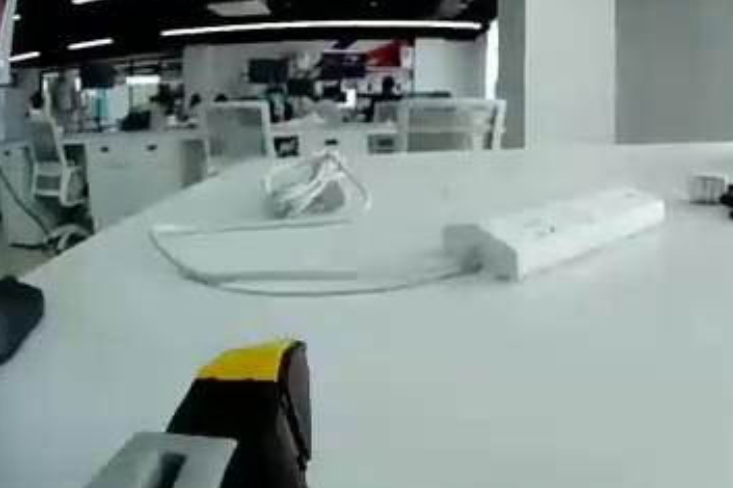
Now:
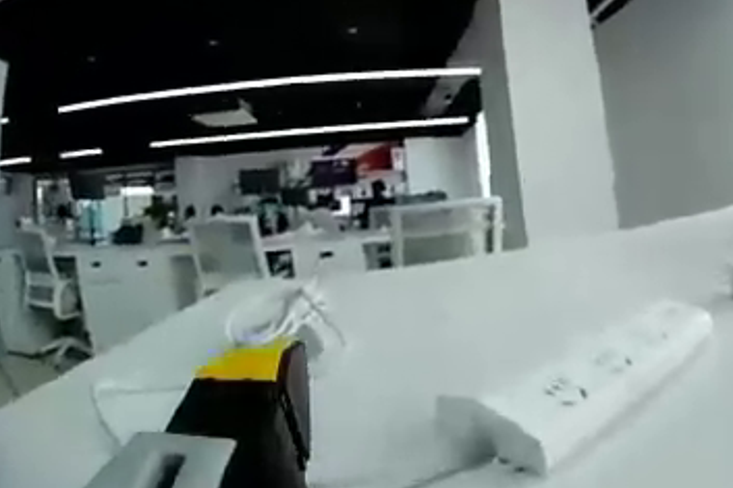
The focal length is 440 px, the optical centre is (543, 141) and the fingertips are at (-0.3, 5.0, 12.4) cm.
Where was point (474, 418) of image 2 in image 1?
[471, 240]
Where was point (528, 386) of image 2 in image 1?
[512, 220]
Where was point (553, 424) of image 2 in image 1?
[527, 246]
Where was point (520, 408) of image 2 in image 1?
[504, 231]
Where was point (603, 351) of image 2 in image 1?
[571, 209]
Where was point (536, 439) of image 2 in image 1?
[514, 252]
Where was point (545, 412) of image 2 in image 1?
[522, 237]
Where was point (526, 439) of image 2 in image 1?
[506, 252]
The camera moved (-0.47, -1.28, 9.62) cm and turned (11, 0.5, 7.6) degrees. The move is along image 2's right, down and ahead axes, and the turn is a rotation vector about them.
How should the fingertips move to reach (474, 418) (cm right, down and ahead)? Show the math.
Same point in image 1: (471, 240)
Lens distortion: too large to triangulate
Depth by eye ≈ 20.6 cm
Right of the camera ≈ -3.8 cm
Down from the camera ≈ 15.3 cm
Offset = (right, down, depth) - fingertips = (-3.8, 15.3, 20.6) - (-0.3, 5.0, 12.4) = (-3.5, 10.3, 8.2) cm
If I closed now, would that point be between the fingertips? no
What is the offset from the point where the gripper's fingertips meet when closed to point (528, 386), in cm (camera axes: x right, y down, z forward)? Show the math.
Same point in image 1: (512, 220)
Lens distortion: too large to triangulate
Depth by eye ≈ 22.2 cm
Right of the camera ≈ -0.9 cm
Down from the camera ≈ 13.9 cm
Offset = (right, down, depth) - fingertips = (-0.9, 13.9, 22.2) - (-0.3, 5.0, 12.4) = (-0.6, 8.9, 9.8) cm
If I closed now, would that point be between the fingertips? no
